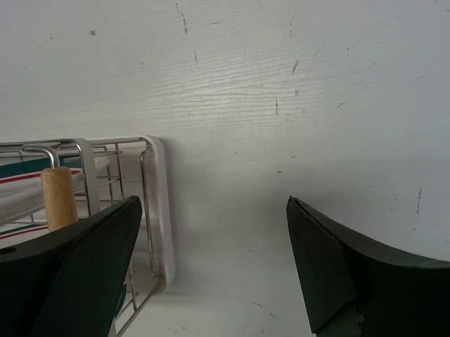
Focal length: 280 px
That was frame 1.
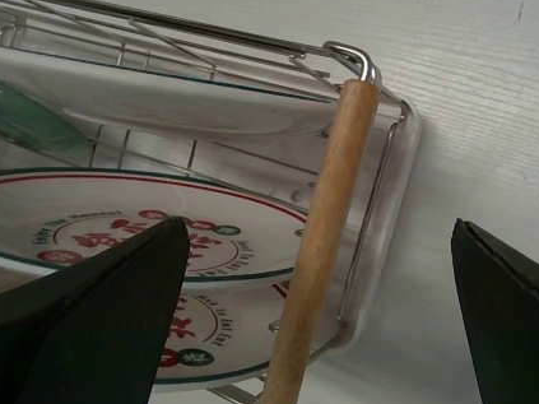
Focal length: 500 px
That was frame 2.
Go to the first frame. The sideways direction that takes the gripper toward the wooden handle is left.
